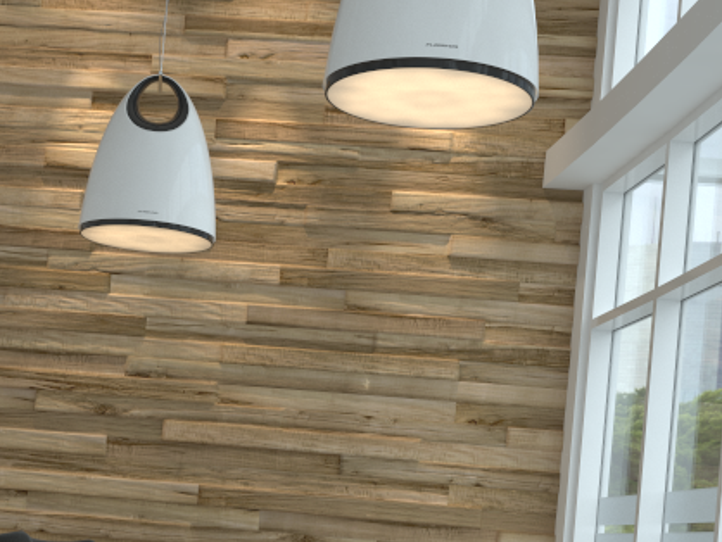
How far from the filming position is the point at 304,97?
13063 mm

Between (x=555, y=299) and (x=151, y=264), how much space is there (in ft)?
10.9

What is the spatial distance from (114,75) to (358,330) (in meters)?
2.95

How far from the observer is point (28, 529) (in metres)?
12.3

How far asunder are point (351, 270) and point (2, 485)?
3388 millimetres

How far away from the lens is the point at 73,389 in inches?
494

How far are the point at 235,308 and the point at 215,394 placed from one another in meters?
0.73

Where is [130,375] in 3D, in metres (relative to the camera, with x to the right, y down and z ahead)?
(-1.90, 0.84, 12.61)

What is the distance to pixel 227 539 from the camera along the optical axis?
12388mm

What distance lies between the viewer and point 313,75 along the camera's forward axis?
42.9ft

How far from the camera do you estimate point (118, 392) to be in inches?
494

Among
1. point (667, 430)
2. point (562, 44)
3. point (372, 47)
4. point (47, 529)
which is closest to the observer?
point (372, 47)

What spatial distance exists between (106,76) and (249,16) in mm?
1286

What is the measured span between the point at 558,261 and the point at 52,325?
4.16 m

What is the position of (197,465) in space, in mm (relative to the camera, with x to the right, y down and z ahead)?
(-1330, 1576, 12487)

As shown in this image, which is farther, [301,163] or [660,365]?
[301,163]

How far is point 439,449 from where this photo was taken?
12556 millimetres

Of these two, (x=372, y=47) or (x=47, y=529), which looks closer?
(x=372, y=47)

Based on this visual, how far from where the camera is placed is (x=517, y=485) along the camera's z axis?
492 inches

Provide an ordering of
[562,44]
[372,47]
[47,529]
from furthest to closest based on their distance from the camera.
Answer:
[562,44] → [47,529] → [372,47]

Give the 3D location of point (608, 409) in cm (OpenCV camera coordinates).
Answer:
(193, 110, 1225)

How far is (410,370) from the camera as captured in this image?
41.4ft

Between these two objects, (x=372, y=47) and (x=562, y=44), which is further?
(x=562, y=44)
